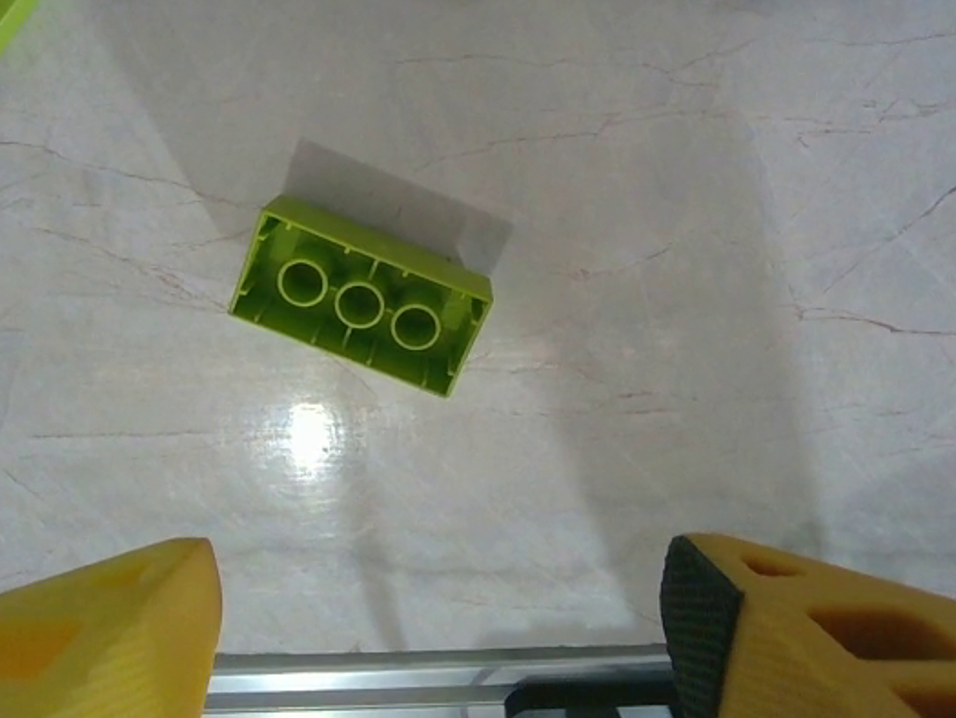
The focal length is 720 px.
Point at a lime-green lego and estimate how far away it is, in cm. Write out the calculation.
Location: (376, 301)
Edges: (339, 354), (385, 235)
Size in pixels = √((385 - 339)² + (354 - 235)²) = 128 px
Physical size ≈ 3.5 cm
Depth = focal length × physical size / size in pixels = 720 × 3.5 / 128 = 19.7 cm
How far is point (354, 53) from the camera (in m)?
0.188
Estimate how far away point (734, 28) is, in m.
0.183
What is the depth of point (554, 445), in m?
0.226
